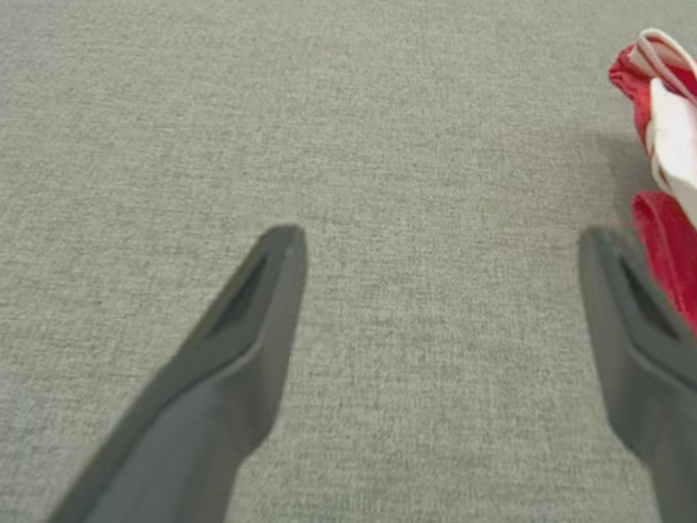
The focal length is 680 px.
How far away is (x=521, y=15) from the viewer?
1.032 ft

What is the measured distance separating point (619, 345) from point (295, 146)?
0.172 m

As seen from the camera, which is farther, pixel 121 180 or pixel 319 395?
pixel 121 180

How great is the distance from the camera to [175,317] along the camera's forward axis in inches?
7.45

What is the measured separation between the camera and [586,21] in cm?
31.3

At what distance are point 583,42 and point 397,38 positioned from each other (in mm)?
88

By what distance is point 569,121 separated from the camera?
0.826 ft

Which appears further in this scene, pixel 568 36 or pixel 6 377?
pixel 568 36

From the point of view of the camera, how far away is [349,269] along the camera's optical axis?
202 mm

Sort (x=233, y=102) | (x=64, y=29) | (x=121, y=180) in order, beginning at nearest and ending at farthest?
1. (x=121, y=180)
2. (x=233, y=102)
3. (x=64, y=29)

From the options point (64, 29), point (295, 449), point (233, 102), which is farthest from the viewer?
point (64, 29)

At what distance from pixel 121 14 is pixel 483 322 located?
0.707 ft

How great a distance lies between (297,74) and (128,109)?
0.065 m

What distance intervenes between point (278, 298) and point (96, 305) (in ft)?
0.379

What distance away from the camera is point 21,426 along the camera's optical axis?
0.554 ft

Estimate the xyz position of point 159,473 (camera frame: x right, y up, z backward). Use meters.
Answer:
(-0.019, -0.021, -0.072)

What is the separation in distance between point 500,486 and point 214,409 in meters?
0.104

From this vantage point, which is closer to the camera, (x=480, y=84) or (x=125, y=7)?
(x=480, y=84)

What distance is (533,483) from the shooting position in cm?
16.1

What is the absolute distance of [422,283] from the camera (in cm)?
19.8

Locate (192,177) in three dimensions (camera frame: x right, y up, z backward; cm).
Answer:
(-5.0, 2.8, -22.6)

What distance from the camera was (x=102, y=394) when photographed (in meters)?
0.174

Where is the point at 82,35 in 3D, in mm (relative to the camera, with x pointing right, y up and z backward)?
(-109, 95, -286)
